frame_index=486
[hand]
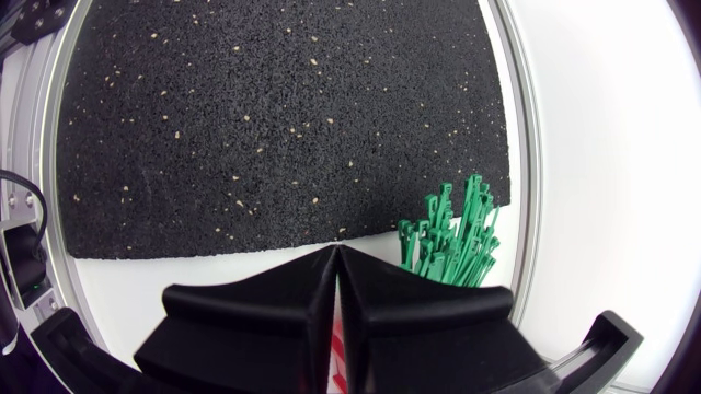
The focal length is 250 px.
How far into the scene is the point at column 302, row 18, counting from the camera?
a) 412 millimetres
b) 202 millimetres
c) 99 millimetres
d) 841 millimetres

b) 202 millimetres

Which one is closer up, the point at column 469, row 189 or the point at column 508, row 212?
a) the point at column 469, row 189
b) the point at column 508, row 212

a) the point at column 469, row 189

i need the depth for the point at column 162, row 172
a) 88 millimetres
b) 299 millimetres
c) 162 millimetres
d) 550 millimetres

c) 162 millimetres

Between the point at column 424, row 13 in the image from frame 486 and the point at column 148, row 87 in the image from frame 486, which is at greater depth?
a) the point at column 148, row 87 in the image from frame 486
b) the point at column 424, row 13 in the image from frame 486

b) the point at column 424, row 13 in the image from frame 486

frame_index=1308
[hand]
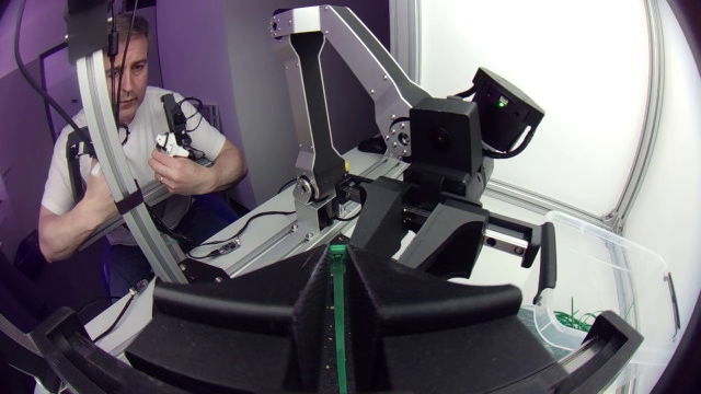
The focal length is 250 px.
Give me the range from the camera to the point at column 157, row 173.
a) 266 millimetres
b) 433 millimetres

b) 433 millimetres

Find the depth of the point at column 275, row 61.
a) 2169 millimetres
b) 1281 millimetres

b) 1281 millimetres

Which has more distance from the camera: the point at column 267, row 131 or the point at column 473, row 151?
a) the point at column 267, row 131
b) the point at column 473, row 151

a) the point at column 267, row 131

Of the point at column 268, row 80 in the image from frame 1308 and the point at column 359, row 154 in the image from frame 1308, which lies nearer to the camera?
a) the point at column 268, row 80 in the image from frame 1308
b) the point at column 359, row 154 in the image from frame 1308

b) the point at column 359, row 154 in the image from frame 1308

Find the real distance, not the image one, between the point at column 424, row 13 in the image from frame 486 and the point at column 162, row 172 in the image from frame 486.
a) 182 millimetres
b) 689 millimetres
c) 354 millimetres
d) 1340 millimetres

c) 354 millimetres

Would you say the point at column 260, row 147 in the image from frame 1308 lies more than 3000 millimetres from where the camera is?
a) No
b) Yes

a) No

